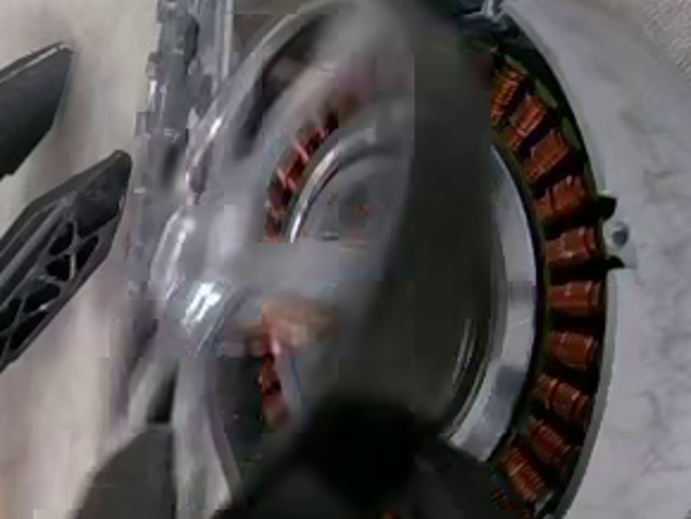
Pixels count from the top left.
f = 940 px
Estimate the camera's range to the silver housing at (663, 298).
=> Approx. 11.9 centimeters
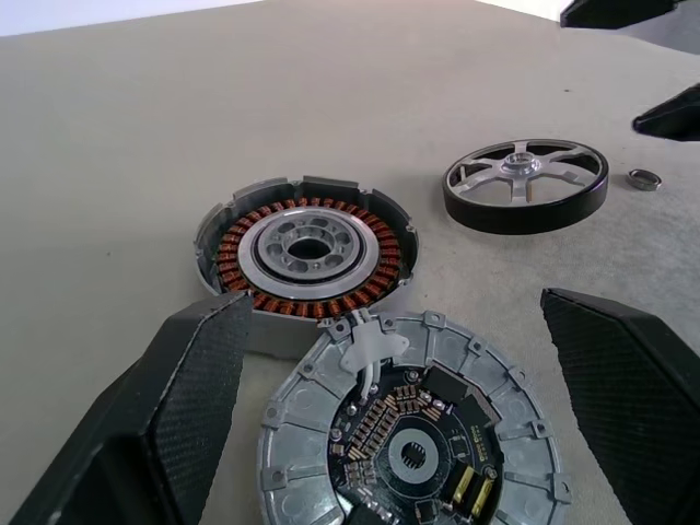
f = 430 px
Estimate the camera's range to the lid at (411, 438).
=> Approx. 11.8 centimeters
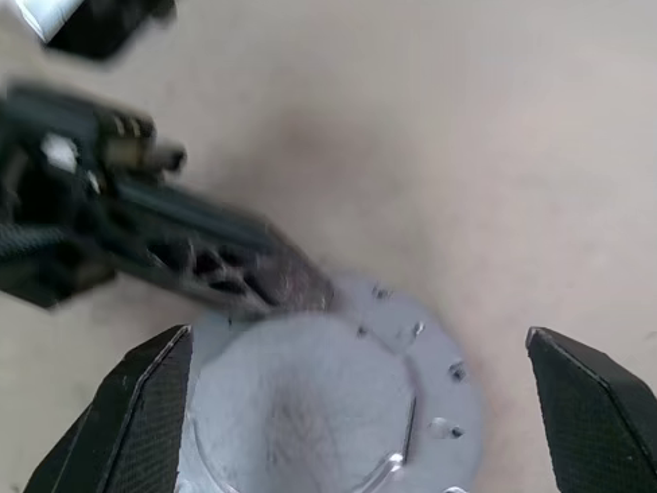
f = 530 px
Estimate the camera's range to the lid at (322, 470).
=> Approx. 14.4 centimeters
